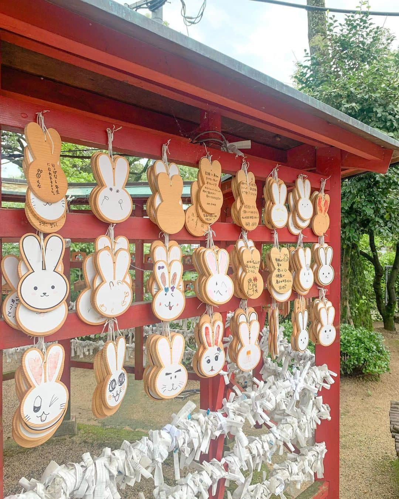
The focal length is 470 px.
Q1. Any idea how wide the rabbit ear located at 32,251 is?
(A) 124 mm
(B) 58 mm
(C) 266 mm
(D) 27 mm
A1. D

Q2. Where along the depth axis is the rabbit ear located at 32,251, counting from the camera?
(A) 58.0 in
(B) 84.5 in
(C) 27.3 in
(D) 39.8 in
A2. C

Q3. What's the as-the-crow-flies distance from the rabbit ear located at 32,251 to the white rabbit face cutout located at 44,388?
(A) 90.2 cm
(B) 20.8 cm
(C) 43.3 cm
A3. B

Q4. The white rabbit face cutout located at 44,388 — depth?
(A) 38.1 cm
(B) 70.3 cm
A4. B

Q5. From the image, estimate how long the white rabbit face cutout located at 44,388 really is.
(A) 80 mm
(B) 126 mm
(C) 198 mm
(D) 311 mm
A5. B

